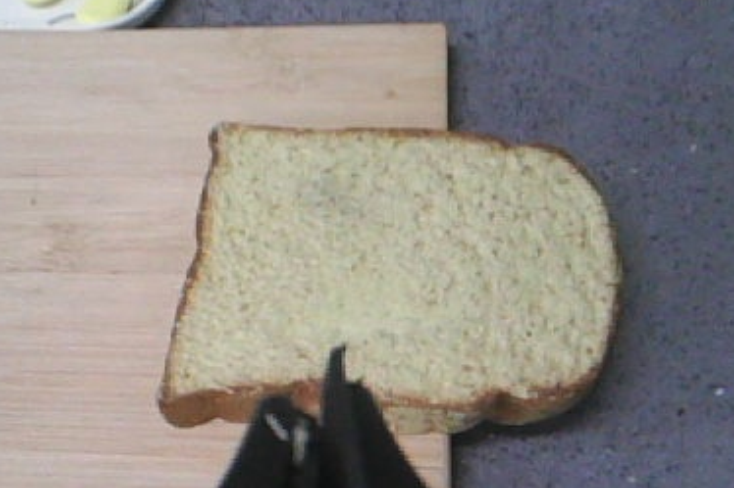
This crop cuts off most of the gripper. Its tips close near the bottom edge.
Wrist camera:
Ignoring sideways offset, the bread is ahead of the fingertips along the tool axis by 19.2 centimeters.
The side of the gripper that the bread is on is the right.
